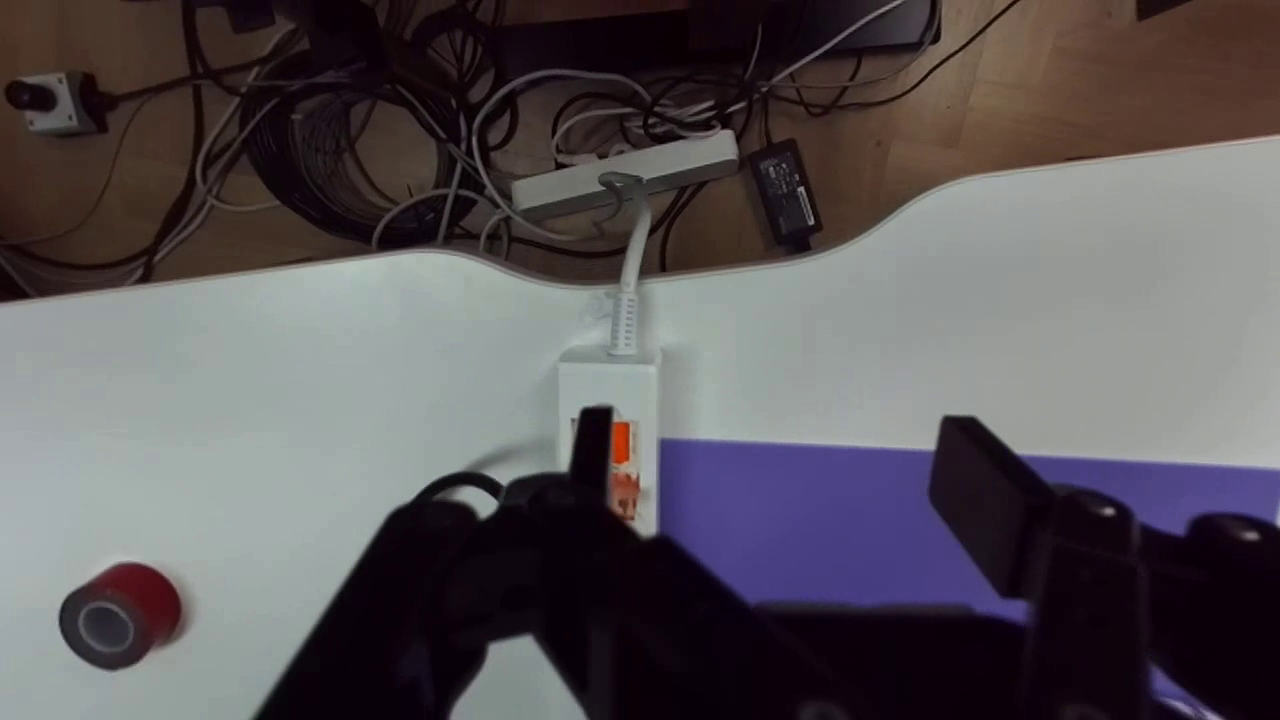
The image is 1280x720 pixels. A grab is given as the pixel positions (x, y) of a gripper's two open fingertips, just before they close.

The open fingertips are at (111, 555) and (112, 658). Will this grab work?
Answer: Yes

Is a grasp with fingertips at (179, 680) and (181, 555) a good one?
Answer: No

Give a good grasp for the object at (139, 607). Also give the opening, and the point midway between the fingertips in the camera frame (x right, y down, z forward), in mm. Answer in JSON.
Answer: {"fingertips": [[82, 561], [173, 657]], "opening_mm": 73, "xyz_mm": [-289, 138, 412]}

